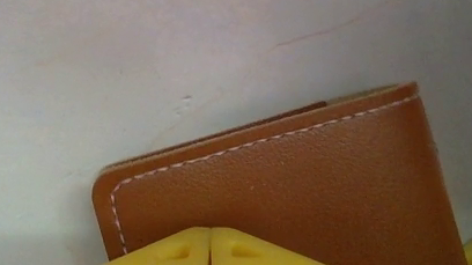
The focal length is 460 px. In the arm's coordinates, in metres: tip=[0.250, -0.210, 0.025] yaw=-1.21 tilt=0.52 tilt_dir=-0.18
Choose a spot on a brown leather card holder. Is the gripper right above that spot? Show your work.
Brown leather card holder: pixel (334, 181)
Where the gripper would land: (194, 230)
Gap right in the image ~ 0.026 m
Gap up in the image ~ 0.014 m
Image right, in the arm's axes = (cos(yaw), sin(yaw)) = (cos(-1.21), sin(-1.21)) = (0.353, -0.936)
Image up, in the arm's axes = (-sin(yaw), cos(yaw)) = (0.936, 0.353)
Move = gap right * image right + gap up * image up = 0.026 * (0.353, -0.936) + 0.014 * (0.936, 0.353) = (0.022, -0.019) m
Goal = tip + move = (0.250, -0.210) + (0.022, -0.019) = (0.272, -0.229) m
Distance to move = sqrt(0.022**2 + (-0.019)**2) = 0.029 m
Lined up (within 0.02 m)? 0.029 >= 0.02, so no
